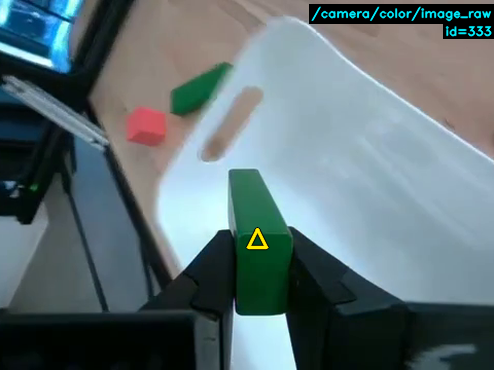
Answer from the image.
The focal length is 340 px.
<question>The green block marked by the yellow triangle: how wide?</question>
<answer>0.6 inches.</answer>
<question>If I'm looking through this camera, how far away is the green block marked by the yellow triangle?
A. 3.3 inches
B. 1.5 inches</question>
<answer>A</answer>
